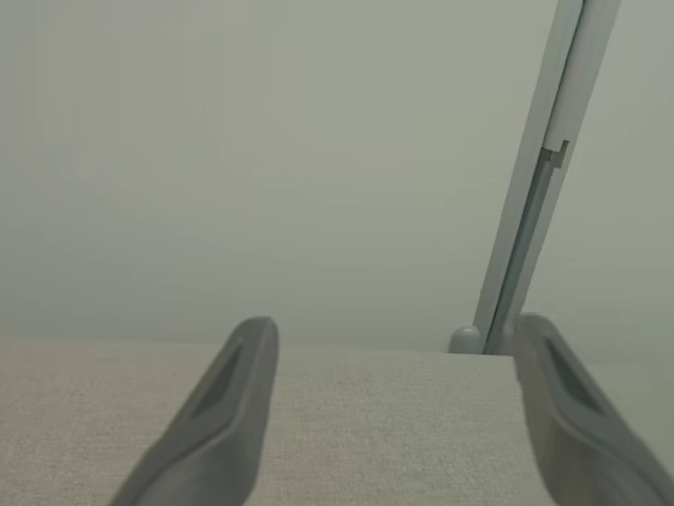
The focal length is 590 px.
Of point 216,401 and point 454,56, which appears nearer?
point 216,401

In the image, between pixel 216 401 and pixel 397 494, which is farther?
pixel 397 494

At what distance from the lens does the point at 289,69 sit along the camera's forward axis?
63.3cm

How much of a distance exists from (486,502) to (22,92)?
569 mm

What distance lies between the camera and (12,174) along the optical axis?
642 mm

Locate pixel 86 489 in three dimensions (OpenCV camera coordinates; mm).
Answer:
(-123, 117, 299)

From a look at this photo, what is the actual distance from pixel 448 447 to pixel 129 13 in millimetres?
498

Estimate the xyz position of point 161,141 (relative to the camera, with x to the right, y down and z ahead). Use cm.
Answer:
(-17.9, -11.5, 64.8)

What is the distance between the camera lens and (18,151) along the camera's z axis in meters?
0.63

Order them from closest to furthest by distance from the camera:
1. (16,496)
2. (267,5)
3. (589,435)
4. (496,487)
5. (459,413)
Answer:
(589,435)
(16,496)
(496,487)
(459,413)
(267,5)

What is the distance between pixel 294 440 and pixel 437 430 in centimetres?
9.1

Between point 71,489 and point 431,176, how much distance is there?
51.0 centimetres

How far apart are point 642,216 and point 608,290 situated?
114 mm

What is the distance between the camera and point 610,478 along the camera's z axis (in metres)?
0.07

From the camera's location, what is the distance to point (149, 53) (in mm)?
613

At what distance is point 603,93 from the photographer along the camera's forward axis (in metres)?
0.68

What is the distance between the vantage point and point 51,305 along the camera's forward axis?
0.70m

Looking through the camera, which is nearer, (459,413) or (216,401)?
(216,401)

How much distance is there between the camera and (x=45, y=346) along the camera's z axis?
43.6 cm

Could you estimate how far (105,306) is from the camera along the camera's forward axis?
710 mm

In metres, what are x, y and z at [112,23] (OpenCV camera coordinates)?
(-0.210, -0.217, 0.598)

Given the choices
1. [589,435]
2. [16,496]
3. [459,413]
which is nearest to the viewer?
[589,435]

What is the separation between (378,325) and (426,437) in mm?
408
